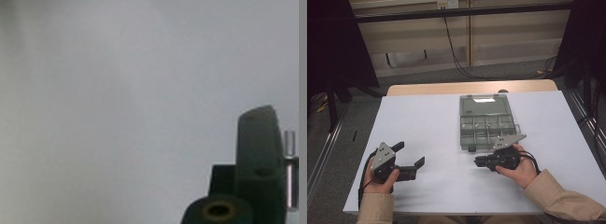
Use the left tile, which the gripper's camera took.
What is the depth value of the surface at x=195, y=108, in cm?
18.6cm from the camera.
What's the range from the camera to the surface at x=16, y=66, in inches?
Roughly 10.1in from the viewpoint.
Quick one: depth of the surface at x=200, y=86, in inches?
Estimated at 7.6in.
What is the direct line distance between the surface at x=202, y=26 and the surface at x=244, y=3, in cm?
The distance is about 2.6cm.
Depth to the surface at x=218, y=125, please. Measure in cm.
Maybe 17.4cm.
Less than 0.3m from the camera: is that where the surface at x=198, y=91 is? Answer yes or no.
yes
